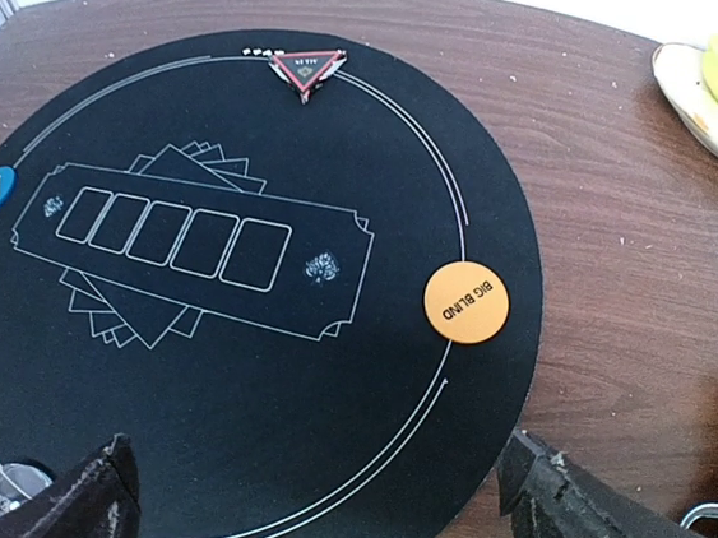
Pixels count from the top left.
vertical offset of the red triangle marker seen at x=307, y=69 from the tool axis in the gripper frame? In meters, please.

For the arm to point straight at the red triangle marker seen at x=307, y=69, its up/down shift in the gripper's own frame is 0.077 m up.

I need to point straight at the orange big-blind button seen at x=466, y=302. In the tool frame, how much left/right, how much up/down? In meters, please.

Move 0.081 m to the right and 0.039 m down.

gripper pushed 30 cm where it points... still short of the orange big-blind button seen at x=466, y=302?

no

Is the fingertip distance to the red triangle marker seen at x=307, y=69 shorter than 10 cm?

no

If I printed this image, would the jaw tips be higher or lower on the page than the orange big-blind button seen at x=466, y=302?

The jaw tips are lower in the image.

